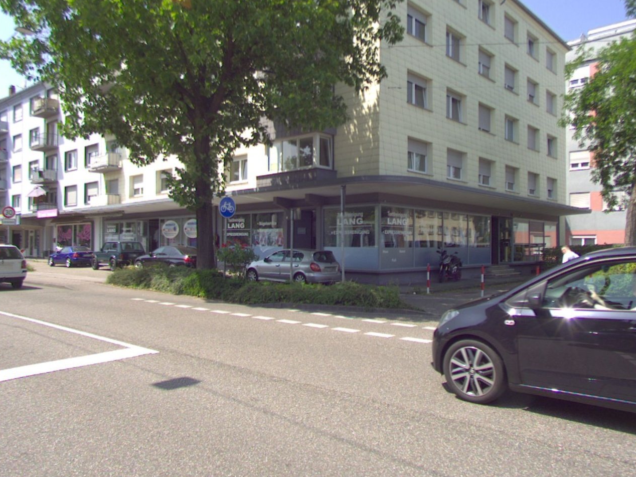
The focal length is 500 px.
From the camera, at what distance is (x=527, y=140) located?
99.9 feet

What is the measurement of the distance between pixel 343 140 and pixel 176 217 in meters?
13.4

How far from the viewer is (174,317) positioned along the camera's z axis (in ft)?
36.0

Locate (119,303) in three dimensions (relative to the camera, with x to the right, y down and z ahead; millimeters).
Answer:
(-5541, 1756, 14000)

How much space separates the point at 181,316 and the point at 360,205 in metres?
10.7

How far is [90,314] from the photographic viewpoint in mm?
11454

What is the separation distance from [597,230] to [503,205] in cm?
2386

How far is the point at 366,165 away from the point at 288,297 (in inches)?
349

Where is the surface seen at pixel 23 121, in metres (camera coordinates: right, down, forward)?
(-27.81, -10.80, 46.96)

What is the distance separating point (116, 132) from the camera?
56.2 ft

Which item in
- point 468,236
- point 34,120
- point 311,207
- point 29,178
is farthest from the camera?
point 29,178

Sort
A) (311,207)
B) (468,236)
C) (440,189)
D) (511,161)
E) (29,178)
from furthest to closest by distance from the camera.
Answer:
(29,178)
(511,161)
(468,236)
(311,207)
(440,189)

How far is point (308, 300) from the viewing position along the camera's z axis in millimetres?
12288

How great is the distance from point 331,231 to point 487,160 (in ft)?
34.8

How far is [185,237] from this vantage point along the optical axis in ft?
94.1

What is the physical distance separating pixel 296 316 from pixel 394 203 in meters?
10.1

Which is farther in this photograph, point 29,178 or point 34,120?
point 29,178

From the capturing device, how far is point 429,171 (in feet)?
73.6

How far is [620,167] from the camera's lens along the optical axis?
24.0 m

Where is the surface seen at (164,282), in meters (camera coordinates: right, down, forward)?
(-4.80, 1.33, 15.62)

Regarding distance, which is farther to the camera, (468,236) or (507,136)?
(507,136)

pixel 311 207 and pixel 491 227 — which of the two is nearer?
pixel 311 207

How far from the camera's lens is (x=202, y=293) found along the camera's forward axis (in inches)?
550
